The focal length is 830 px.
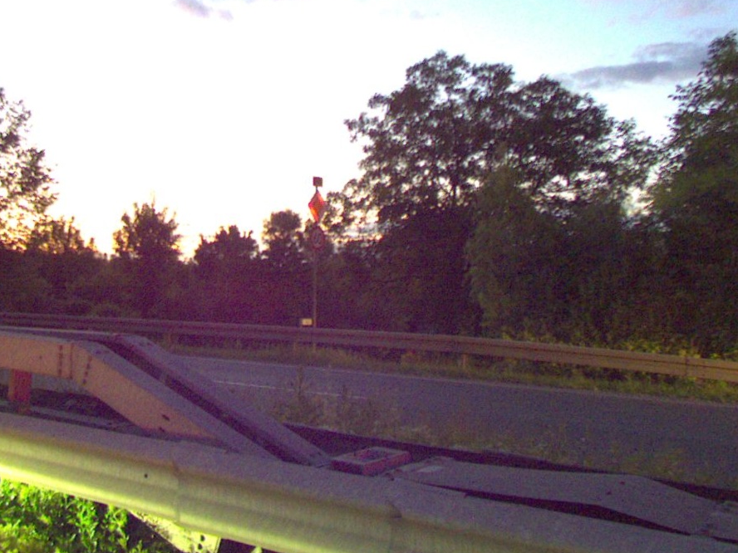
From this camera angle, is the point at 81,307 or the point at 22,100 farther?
the point at 81,307

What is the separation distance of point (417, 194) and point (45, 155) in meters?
17.3

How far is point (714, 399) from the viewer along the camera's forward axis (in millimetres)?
13634

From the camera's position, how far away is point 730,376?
1400cm

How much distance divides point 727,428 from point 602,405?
6.40 ft

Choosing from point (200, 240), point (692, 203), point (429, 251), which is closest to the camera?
point (692, 203)

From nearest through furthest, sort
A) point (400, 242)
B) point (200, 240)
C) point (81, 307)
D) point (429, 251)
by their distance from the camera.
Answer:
point (400, 242), point (429, 251), point (81, 307), point (200, 240)

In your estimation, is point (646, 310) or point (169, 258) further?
point (169, 258)

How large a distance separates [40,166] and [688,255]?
1117 inches

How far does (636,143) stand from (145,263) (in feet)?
86.1

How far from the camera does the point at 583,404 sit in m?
12.5

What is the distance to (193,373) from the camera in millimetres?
15279

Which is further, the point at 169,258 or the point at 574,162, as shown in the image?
the point at 169,258

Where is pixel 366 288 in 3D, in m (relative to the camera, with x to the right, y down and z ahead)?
(-0.23, 0.47, 36.07)

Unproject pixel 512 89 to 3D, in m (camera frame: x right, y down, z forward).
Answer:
(5.89, -7.77, 36.75)

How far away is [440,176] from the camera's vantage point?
3411cm

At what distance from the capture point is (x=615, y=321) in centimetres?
1837

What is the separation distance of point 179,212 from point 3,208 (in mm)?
8640

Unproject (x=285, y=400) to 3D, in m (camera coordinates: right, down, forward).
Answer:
(-1.17, 1.66, 11.46)

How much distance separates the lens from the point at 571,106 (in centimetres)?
3617

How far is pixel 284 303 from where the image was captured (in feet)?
117

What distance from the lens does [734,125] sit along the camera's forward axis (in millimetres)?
17837

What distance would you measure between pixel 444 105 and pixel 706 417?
2457 cm
